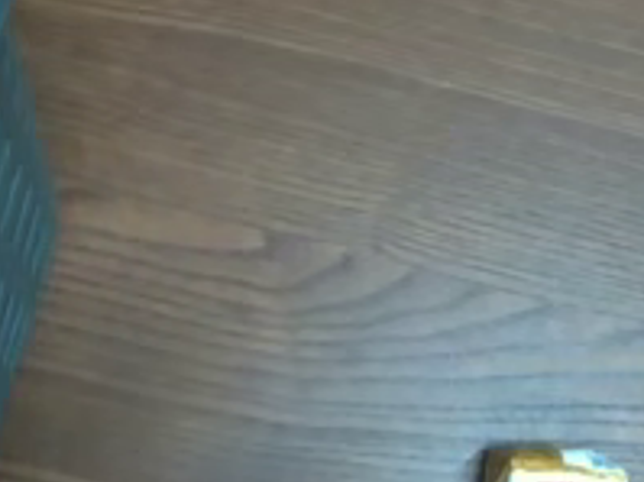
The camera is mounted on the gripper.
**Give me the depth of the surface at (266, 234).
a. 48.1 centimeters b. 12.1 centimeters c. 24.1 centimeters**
a. 48.1 centimeters

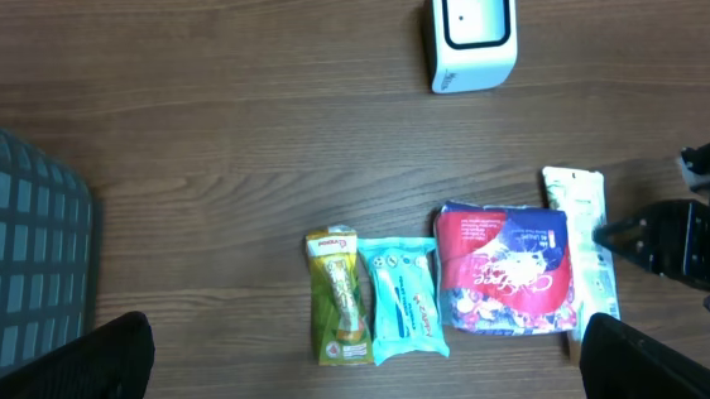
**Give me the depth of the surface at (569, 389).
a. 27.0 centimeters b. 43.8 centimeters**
b. 43.8 centimeters

